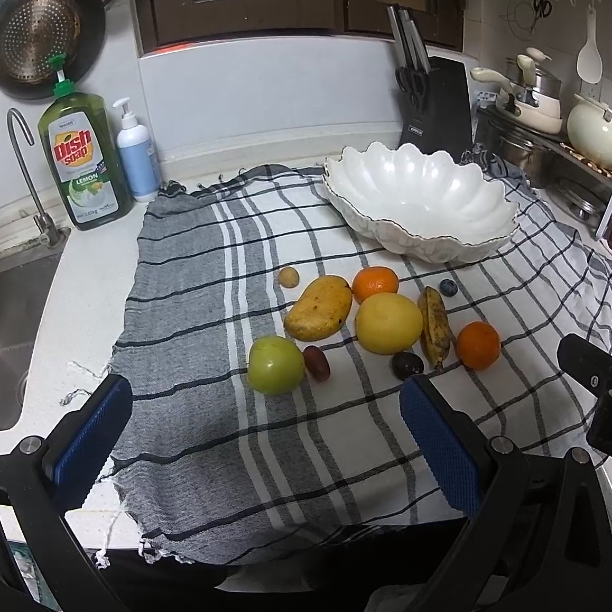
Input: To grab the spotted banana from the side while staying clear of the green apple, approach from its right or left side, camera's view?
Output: right
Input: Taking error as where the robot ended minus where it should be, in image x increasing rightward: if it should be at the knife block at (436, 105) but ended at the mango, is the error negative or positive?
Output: negative
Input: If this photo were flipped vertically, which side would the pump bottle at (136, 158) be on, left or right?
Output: left
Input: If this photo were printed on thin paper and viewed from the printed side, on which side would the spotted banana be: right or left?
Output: right
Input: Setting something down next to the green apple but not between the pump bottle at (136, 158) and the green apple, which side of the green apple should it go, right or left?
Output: right
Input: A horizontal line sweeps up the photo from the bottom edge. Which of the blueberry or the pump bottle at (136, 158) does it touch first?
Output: the blueberry
